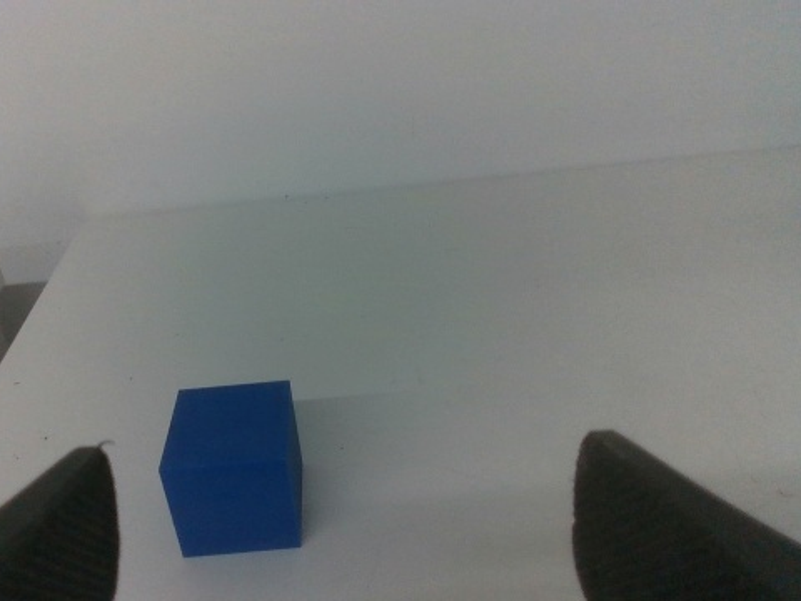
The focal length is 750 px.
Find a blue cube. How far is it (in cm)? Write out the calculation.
Pixel: (232, 453)
Endpoints: (223, 388), (238, 550)
Size in pixels = sqrt((238 - 223)^2 + (550 - 388)^2) = 163 px
Actual size: about 6.7 cm
Distance = focal length * actual size / size in pixels = 750 * 6.7 / 163 = 30.8 cm
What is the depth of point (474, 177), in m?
0.619
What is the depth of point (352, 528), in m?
0.321
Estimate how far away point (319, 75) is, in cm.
57.2
